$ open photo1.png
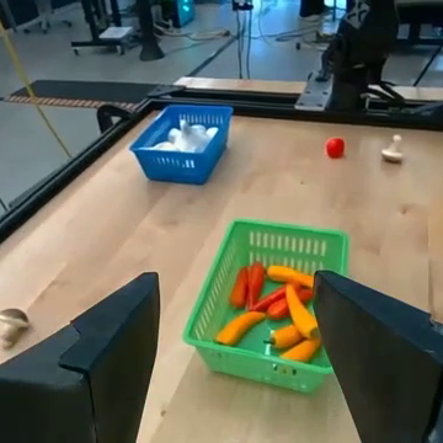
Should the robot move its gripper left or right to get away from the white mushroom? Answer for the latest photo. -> Right
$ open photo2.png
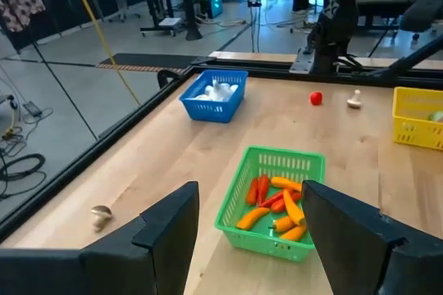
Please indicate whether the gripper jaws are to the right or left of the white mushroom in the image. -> Right
